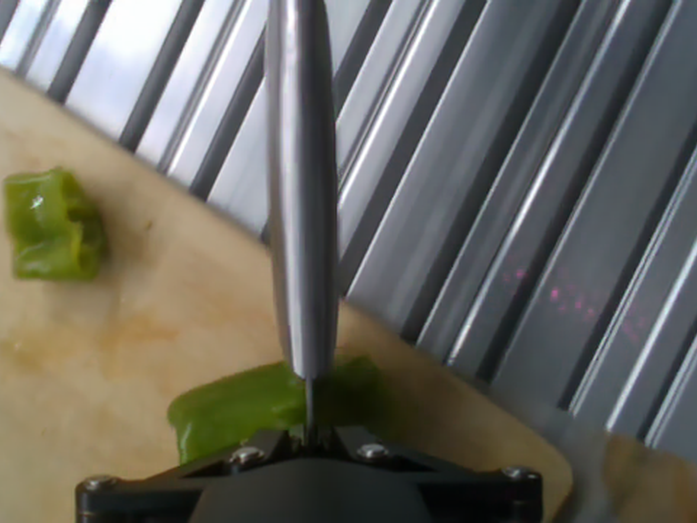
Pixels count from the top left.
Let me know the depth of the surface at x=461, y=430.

0.295 metres.

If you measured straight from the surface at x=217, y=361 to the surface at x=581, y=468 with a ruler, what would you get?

0.175 metres.

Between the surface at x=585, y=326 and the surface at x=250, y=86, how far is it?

0.193 metres.

